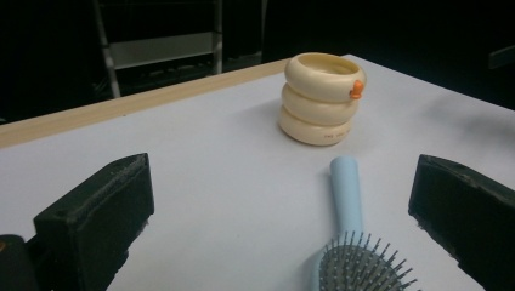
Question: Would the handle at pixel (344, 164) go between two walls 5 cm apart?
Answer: Yep

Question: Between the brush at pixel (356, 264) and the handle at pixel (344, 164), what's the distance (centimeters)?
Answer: Approximately 11.6 cm

